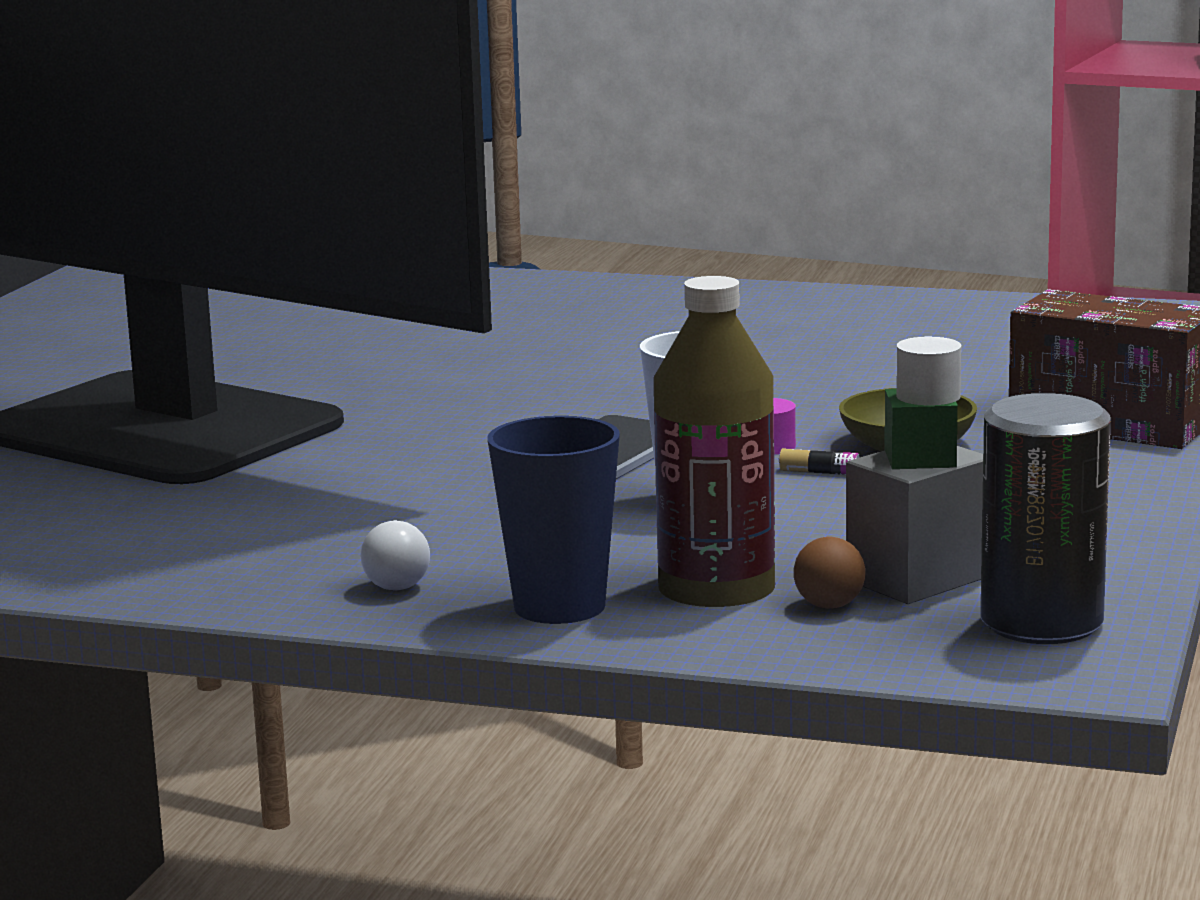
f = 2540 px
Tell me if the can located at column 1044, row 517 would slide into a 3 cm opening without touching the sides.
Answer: No.
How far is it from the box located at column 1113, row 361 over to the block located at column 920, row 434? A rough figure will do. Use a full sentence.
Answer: The estimated distance from the block located at column 920, row 434 to the box located at column 1113, row 361 is 31 cm.
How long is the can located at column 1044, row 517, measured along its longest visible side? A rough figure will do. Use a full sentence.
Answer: Along its longest axis, the can located at column 1044, row 517 measures 13 cm.
